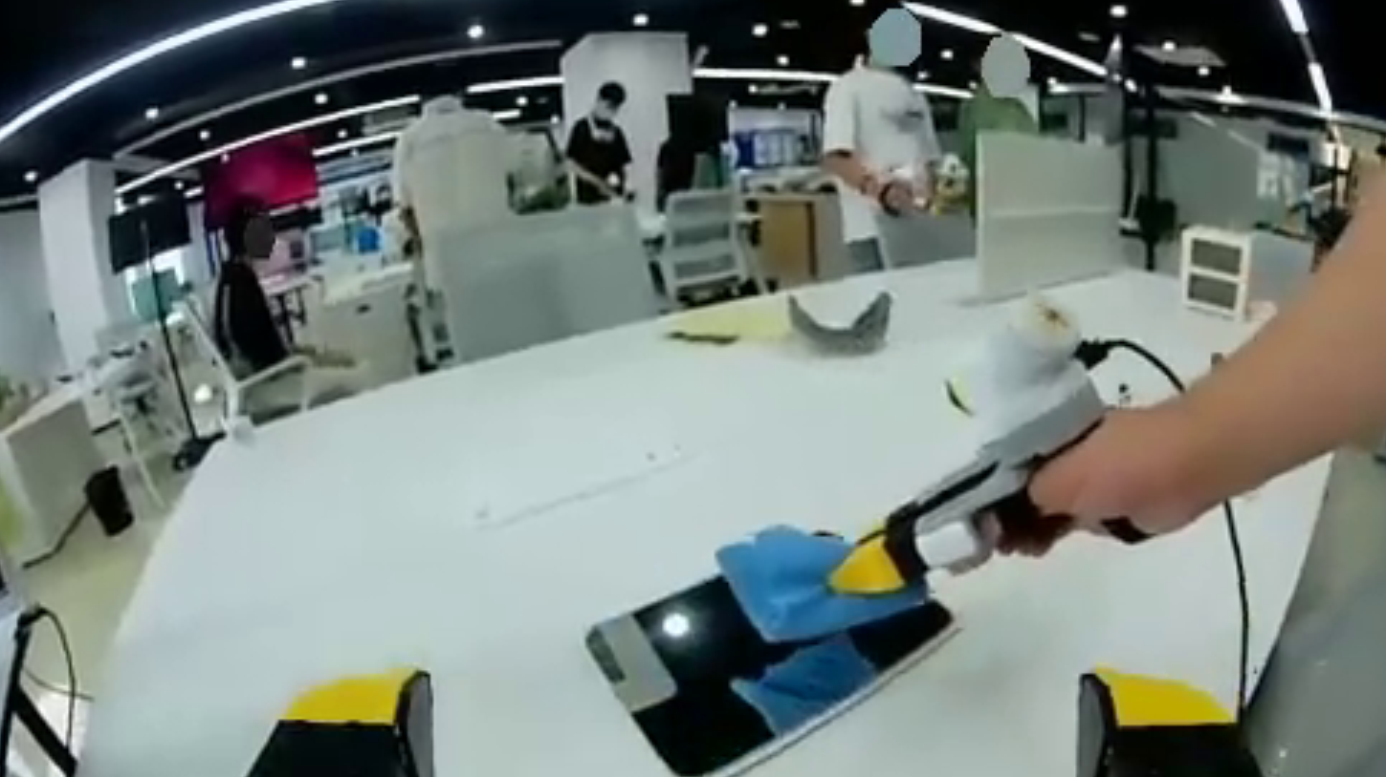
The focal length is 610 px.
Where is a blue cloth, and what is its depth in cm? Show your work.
Location: (779, 571)
Endpoints: (810, 534), (838, 631)
Size in the image = √((838 − 810)² + (631 − 534)²) = 101 px
True size ≈ 6.1 cm
Depth = focal length × true size ÷ size in the image = 610 × 6.1 ÷ 101 = 36.8 cm
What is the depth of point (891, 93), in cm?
165.0
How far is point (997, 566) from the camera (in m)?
0.462
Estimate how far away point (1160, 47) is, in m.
4.042
